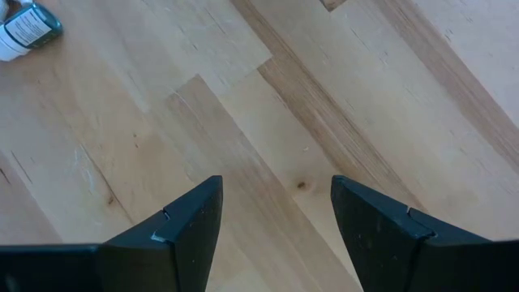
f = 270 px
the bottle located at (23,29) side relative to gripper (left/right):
left
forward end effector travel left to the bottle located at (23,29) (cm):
7.5
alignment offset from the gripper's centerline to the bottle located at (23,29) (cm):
15.0 to the left / 6.5 up
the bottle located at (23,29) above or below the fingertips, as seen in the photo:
above
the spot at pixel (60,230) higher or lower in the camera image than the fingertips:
lower
